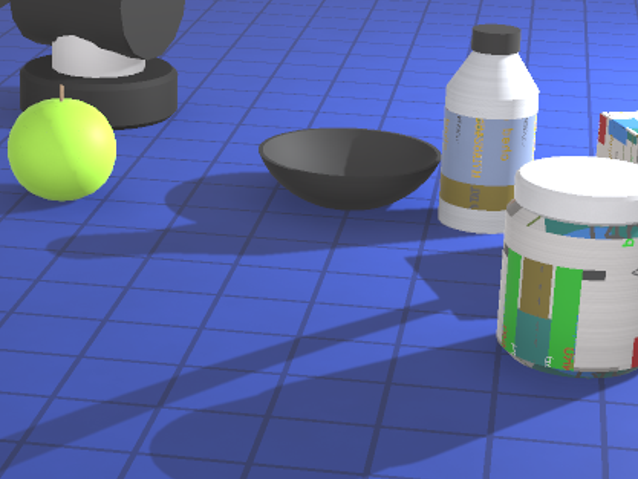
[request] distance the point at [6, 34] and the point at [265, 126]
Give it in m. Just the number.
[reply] 0.38
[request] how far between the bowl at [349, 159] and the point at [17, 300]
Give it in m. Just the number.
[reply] 0.32
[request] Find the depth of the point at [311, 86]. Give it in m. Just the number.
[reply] 1.47
